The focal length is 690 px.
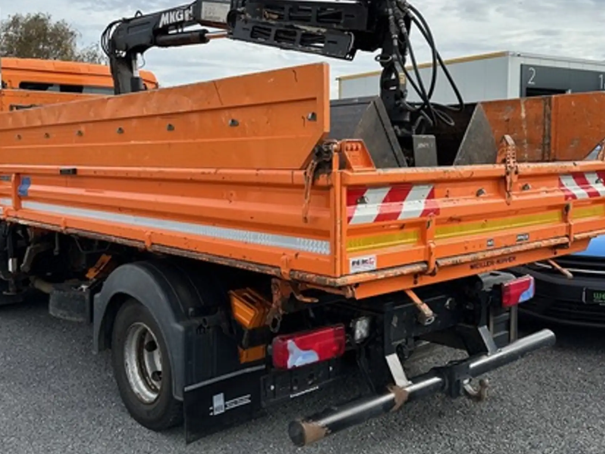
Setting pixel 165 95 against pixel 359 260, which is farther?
pixel 165 95

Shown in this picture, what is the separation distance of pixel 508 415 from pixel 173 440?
6.61 feet

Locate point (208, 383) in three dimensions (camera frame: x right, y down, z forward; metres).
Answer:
(-0.49, 0.82, 3.61)

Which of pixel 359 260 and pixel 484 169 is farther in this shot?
pixel 484 169

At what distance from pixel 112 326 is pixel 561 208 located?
2.81 m

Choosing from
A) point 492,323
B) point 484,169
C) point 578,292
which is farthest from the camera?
point 578,292

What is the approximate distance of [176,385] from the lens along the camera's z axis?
3.58 metres

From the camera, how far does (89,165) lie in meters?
4.32

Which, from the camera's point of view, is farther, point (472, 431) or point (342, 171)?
point (472, 431)

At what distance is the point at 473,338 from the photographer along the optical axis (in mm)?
4088

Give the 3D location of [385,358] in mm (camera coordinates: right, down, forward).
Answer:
(415, 663, 3551)

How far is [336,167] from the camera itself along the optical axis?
108 inches

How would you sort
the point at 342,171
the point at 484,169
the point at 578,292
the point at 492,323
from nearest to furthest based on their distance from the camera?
the point at 342,171
the point at 484,169
the point at 492,323
the point at 578,292

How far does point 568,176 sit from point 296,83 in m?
2.05

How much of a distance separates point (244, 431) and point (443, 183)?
6.15ft

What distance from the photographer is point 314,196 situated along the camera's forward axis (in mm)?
2874

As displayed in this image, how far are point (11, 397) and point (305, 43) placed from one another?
3.02 metres

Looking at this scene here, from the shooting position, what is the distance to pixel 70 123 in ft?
14.8

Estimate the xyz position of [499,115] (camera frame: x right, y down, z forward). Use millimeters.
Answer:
(1397, -795, 4985)

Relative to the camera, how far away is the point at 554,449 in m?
3.87

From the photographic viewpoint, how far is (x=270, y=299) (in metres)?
3.59

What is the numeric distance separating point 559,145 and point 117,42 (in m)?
3.71

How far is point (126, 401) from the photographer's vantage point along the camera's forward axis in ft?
13.8
